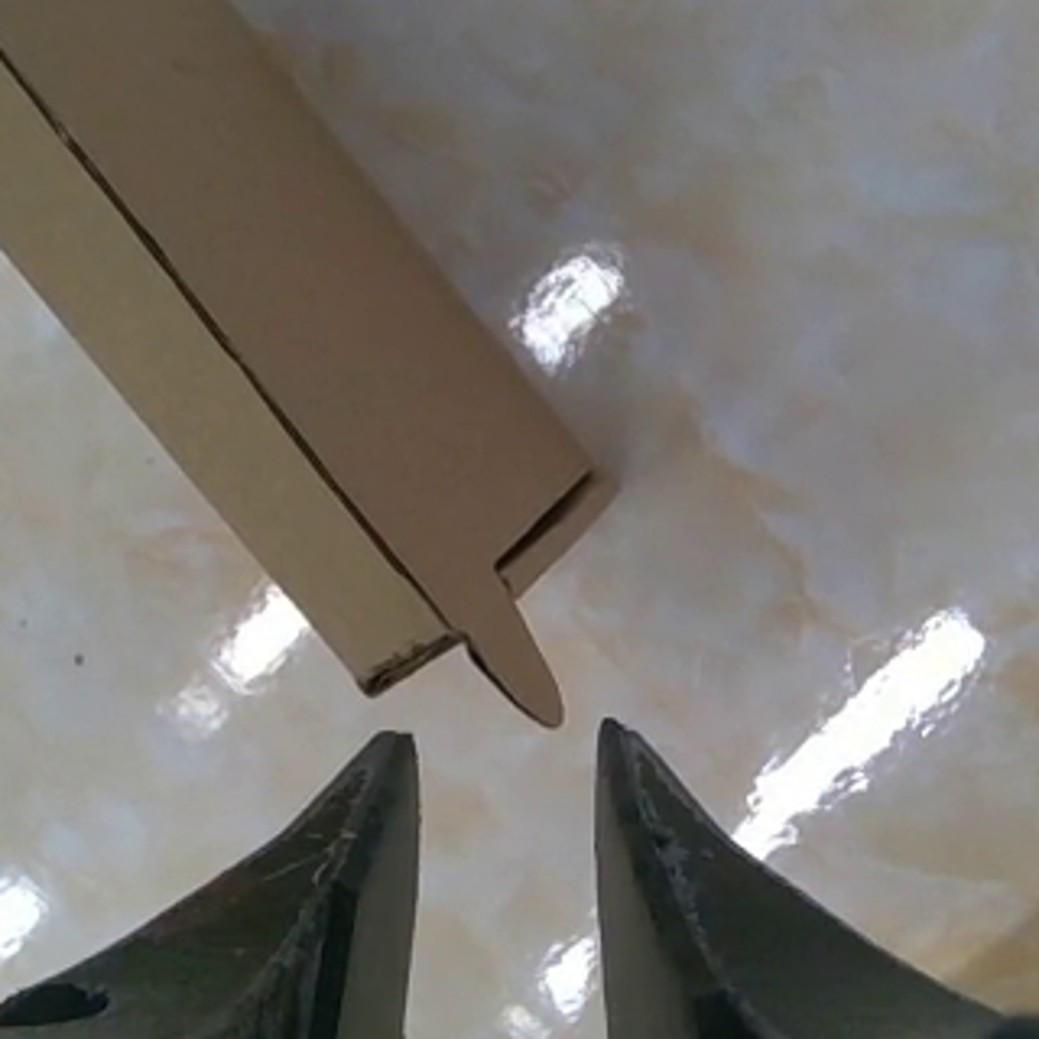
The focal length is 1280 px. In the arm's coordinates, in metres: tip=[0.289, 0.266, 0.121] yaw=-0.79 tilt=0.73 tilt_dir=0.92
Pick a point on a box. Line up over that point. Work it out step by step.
Box: at (43, 40)
Where the gripper would land: (582, 607)
Error right in the image ≈ -0.067 m
Error up in the image ≈ 0.089 m
Image right, in the arm's axes = (cos(yaw), sin(yaw)) = (cos(-0.79), sin(-0.79)) = (0.704, -0.710)
Image up, in the arm's axes = (-sin(yaw), cos(yaw)) = (0.710, 0.704)
Move = error right × image right + error up × image up = -0.067 × (0.704, -0.710) + 0.089 × (0.710, 0.704) = (0.016, 0.110) m
Target = tip + move = (0.289, 0.266) + (0.016, 0.110) = (0.305, 0.376) m
Distance to move = √(0.016² + 0.110²) = 0.111 m
Lined up already (within 0.02 m)? 0.111 ≥ 0.02, so no
